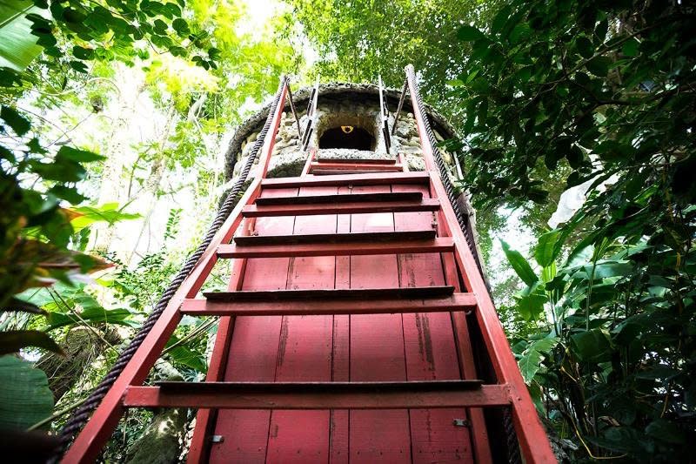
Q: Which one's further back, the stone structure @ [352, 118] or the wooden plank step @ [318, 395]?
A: the stone structure
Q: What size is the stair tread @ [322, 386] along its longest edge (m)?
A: roughly 0.756 metres
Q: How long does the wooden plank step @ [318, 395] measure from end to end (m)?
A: roughly 0.885 metres
